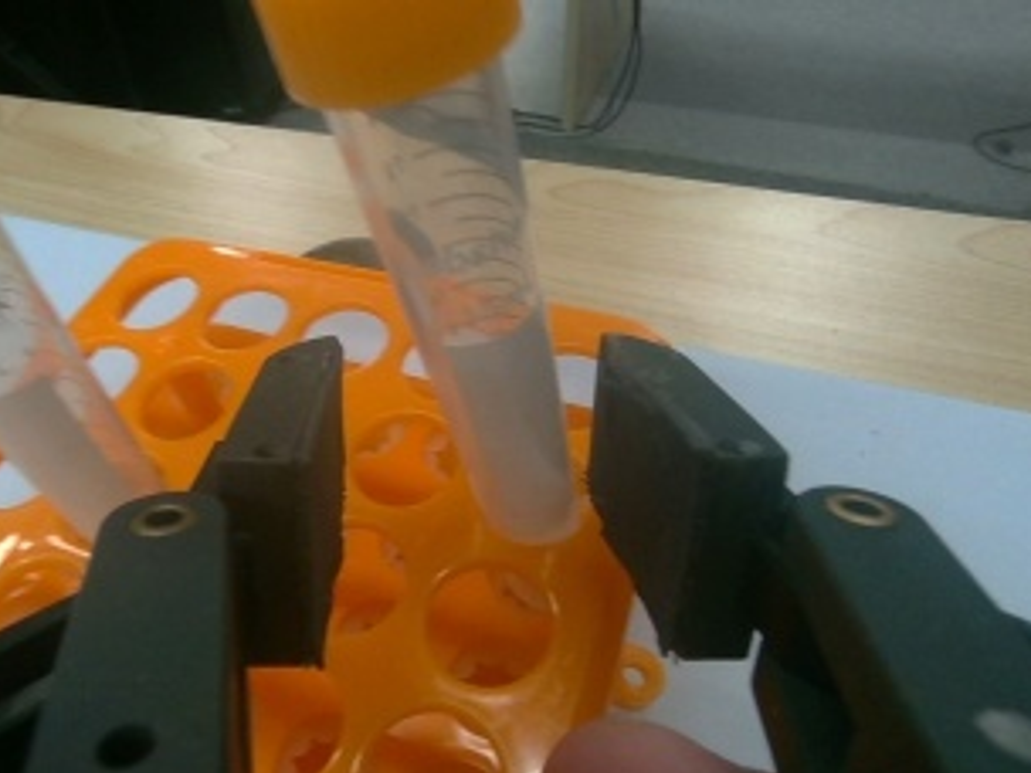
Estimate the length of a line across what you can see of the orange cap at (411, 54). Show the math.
Real span ≈ 1.8 cm
Edge pixels: (276, 54), (496, 54)
Span in pixels = 496 - 276 = 220 px
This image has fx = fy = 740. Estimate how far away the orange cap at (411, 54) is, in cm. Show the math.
Depth = focal length × real span / span in pixels = 740 × 1.8 / 220 = 6.1 cm
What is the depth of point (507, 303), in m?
0.079
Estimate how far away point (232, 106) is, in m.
1.433
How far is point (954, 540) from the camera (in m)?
0.158
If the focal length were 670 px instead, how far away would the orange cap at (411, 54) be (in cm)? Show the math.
Depth = focal length × real span / span in pixels = 670 × 1.8 / 220 = 5.5 cm
